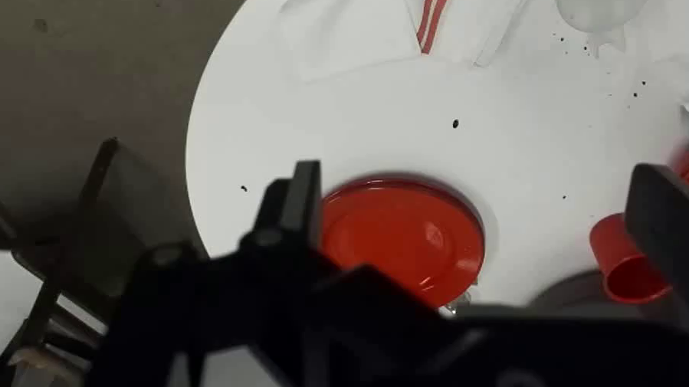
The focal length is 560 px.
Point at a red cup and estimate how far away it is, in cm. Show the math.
Pixel: (633, 283)
Edges: (595, 224), (645, 302)
Size in the image = √((645 - 595)² + (302 - 224)²) = 93 px
True size ≈ 11.5 cm
Distance = focal length × true size / size in the image = 560 × 11.5 / 93 = 69.2 cm
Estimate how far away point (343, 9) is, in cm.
61.4
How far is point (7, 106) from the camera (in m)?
1.613
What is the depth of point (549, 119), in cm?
67.7
